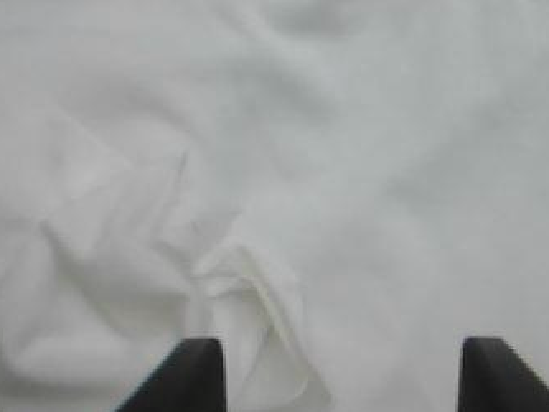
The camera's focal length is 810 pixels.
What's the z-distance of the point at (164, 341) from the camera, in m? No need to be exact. From the viewpoint of this photo, the point at (164, 341) is 0.26 m away.
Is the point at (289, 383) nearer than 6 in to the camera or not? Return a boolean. false
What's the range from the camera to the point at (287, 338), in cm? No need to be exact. From where the picture was taken, the point at (287, 338) is about 26 cm away.
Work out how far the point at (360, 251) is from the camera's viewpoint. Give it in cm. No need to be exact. In camera coordinates, the point at (360, 251) has a depth of 26 cm.
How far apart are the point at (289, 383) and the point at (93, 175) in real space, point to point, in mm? Between the point at (289, 383) and the point at (93, 175), the distance is 90 mm.
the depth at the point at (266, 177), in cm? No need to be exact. The depth of the point at (266, 177) is 26 cm.
